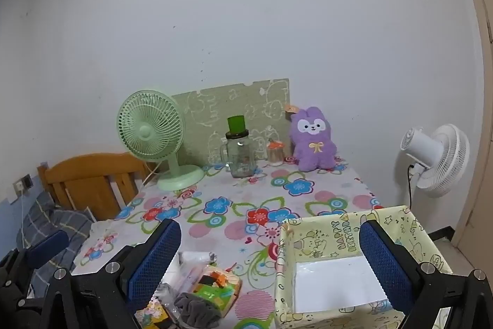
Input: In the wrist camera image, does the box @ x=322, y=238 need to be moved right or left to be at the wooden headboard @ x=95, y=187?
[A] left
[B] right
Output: A
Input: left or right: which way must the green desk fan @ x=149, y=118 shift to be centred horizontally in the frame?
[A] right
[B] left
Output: A
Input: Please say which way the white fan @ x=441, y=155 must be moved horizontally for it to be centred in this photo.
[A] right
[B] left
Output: B
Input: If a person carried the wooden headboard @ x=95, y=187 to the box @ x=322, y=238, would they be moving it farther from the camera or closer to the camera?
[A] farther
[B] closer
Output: B
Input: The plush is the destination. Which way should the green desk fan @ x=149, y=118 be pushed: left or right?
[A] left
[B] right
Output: B
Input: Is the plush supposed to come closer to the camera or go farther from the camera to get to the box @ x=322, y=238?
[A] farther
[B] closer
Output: B
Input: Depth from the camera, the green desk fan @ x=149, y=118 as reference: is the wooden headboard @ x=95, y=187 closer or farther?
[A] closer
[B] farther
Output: B
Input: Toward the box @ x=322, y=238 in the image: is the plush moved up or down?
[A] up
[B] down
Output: B
